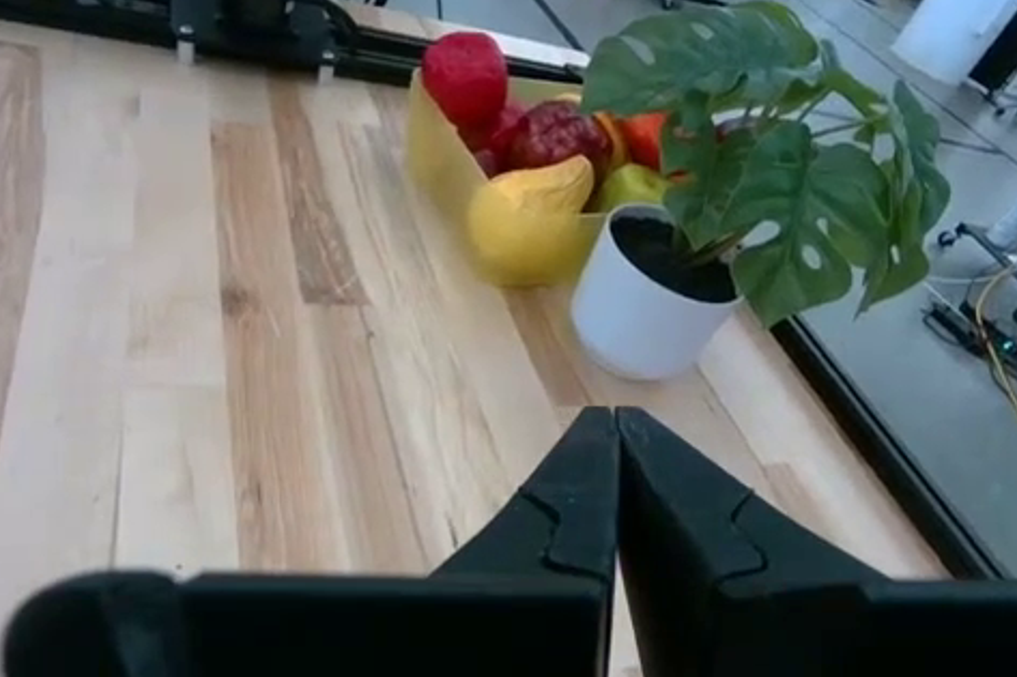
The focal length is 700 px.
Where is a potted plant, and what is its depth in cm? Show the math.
Pixel: (835, 185)
Endpoints: (761, 3), (761, 321)
Apparent size = 321 − 3 = 318 px
Real size ≈ 16.3 cm
Distance = focal length × real size ÷ apparent size = 700 × 16.3 ÷ 318 = 35.9 cm
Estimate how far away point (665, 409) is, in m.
0.45
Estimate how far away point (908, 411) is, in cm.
218.7
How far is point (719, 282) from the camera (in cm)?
42.6
